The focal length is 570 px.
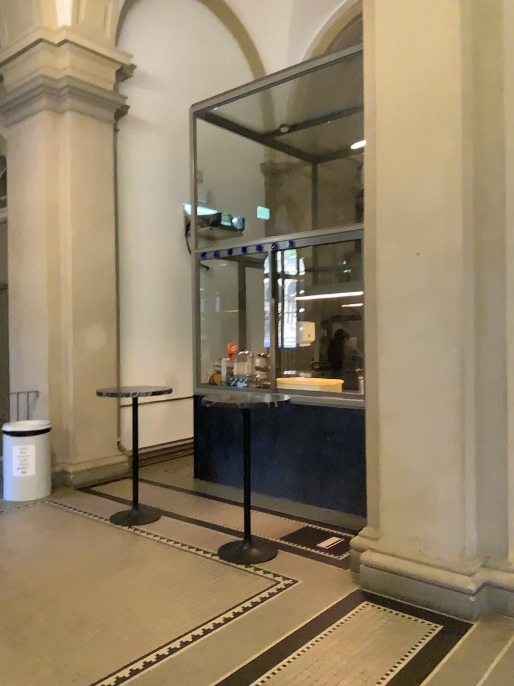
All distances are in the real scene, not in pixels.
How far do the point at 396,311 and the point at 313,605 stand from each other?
1.79 meters

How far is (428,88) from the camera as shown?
3.34 meters

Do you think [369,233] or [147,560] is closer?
[369,233]

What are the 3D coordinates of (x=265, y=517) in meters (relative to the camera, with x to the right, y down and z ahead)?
(0.08, 1.54, 4.84)

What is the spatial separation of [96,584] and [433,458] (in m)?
2.22

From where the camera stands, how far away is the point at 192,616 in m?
3.15

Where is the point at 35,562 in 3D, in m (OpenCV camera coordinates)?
(-1.52, 1.56, 3.92)

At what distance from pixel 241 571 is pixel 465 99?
3229 mm

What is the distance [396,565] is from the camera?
3396mm

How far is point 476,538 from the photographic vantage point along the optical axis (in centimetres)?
331

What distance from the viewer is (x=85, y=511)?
16.4 ft

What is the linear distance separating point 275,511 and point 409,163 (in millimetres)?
3095

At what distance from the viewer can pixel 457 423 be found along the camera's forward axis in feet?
10.8

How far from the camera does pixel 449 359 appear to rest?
328 centimetres

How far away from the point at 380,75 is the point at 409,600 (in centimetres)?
317

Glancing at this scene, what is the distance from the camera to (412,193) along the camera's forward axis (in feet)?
11.2

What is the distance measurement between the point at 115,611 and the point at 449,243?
2.83m

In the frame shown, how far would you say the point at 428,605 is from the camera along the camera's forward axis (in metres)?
3.24

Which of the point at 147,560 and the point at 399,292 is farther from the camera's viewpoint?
the point at 147,560

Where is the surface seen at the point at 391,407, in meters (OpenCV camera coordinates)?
(0.82, 0.44, 3.49)
